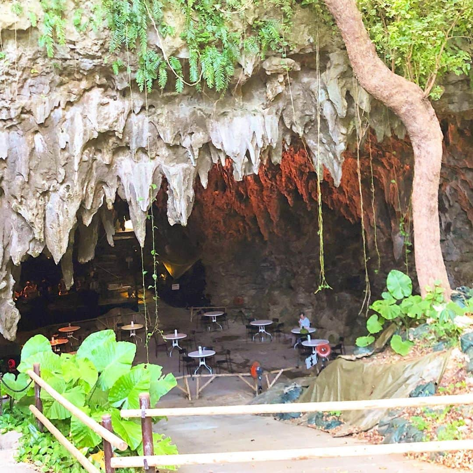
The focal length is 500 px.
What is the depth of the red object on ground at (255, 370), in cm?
992.2
